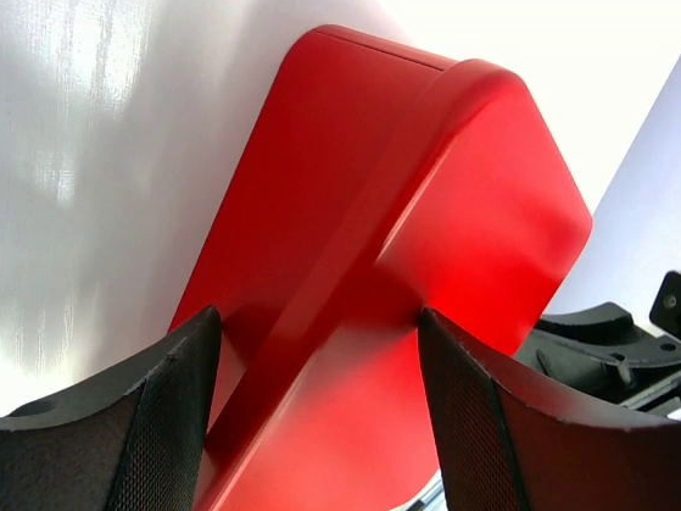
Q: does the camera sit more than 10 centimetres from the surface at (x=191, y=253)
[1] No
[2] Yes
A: [2]
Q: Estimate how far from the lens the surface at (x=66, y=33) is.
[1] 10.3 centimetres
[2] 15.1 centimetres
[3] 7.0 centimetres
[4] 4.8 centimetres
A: [1]
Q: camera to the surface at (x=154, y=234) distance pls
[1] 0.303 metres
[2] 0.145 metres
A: [2]
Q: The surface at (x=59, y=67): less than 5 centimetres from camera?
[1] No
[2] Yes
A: [1]
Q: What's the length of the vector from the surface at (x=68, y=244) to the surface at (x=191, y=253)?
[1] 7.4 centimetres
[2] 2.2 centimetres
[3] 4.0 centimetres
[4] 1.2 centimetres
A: [3]
